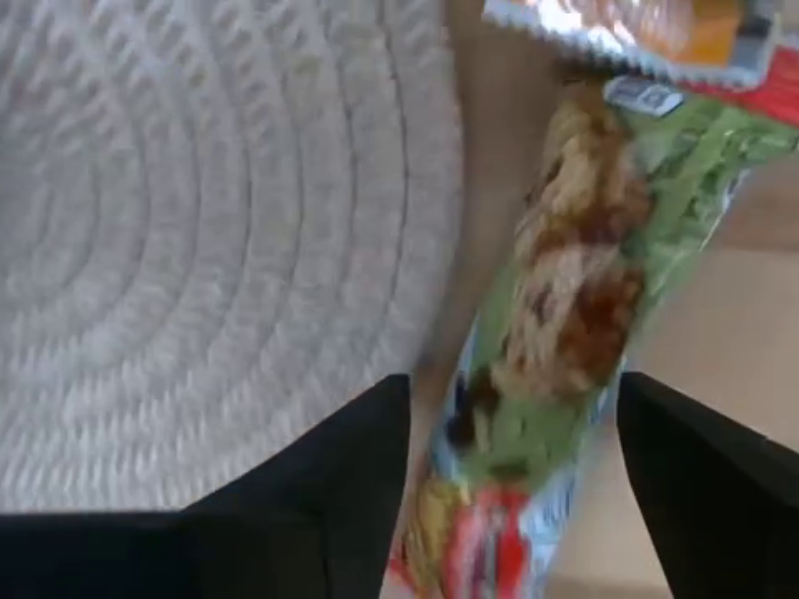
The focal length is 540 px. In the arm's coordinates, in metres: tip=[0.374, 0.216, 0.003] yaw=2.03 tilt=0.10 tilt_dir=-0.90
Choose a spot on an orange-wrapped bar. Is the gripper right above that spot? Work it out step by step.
Orange-wrapped bar: at (653, 30)
Going straight down, the gripper lands at: (520, 391)
Offset right in the image ≈ 0.018 m
Offset up in the image ≈ 0.066 m
Image right, in the arm's axes = (cos(yaw), sin(yaw)) = (cos(2.03), sin(2.03)) = (-0.443, 0.896)
Image up, in the arm's axes = (-sin(yaw), cos(yaw)) = (-0.896, -0.443)
Move = offset right · image right + offset up · image up = 0.018 · (-0.443, 0.896) + 0.066 · (-0.896, -0.443) = (-0.067, -0.013) m
Goal = tip + move = (0.374, 0.216) + (-0.067, -0.013) = (0.307, 0.203) m
Length of the move = √((-0.067)² + (-0.013)²) = 0.068 m
Lined up (within 0.02 m)? 0.068 ≥ 0.02, so no
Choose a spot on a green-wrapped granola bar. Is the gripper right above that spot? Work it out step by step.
Green-wrapped granola bar: at (576, 308)
Going straight down, the gripper lands at: (520, 391)
Offset right in the image ≈ 0.009 m
Offset up in the image ≈ 0.022 m
Image right, in the arm's axes = (cos(yaw), sin(yaw)) = (cos(2.03), sin(2.03)) = (-0.443, 0.896)
Image up, in the arm's axes = (-sin(yaw), cos(yaw)) = (-0.896, -0.443)
Move = offset right · image right + offset up · image up = 0.009 · (-0.443, 0.896) + 0.022 · (-0.896, -0.443) = (-0.024, -0.002) m
Goal = tip + move = (0.374, 0.216) + (-0.024, -0.002) = (0.350, 0.214) m
Length of the move = √((-0.024)² + (-0.002)²) = 0.024 m
Lined up (within 0.02 m)? 0.024 ≥ 0.02, so no
